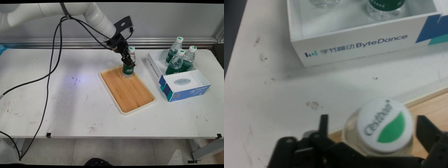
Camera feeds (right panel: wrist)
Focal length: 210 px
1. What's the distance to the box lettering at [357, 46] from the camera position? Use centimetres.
About 31.4 cm.
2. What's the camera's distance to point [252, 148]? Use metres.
Depth: 0.315 m.
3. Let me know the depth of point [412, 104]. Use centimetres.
Estimated at 31.6 cm.
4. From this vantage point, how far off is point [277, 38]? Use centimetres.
Depth: 38.0 cm.
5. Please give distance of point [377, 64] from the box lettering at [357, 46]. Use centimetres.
About 5.3 cm.
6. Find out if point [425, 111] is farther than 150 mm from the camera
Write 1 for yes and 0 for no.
1
